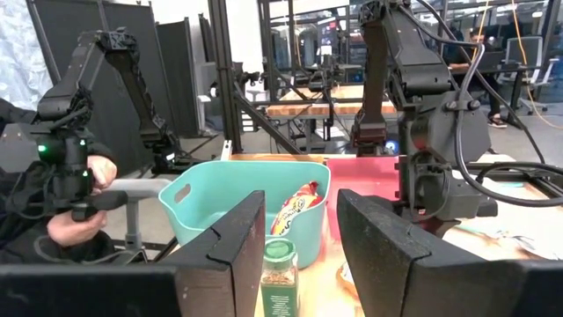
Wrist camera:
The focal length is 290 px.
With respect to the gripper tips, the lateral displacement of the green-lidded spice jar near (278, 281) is 0.5 inches left.
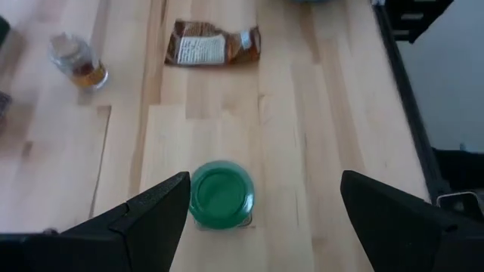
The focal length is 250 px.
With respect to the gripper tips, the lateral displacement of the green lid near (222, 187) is 0.9 inches left.
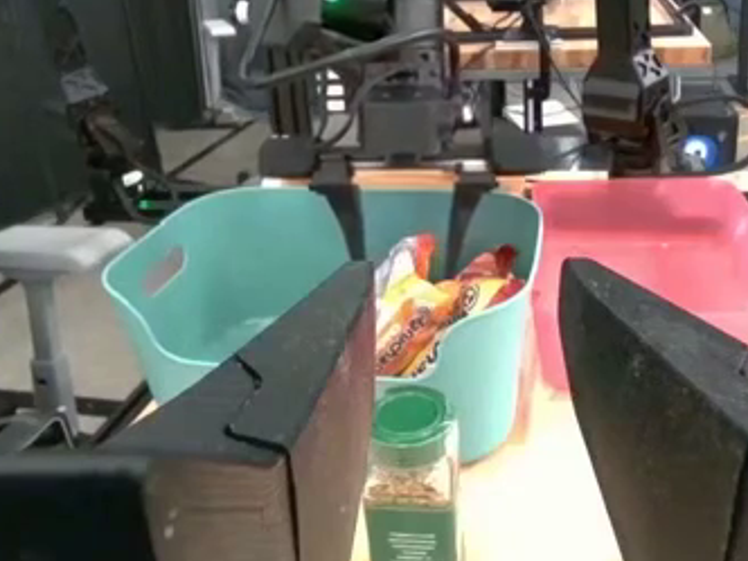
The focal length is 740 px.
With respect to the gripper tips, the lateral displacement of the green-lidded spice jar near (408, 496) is 0.5 inches left.
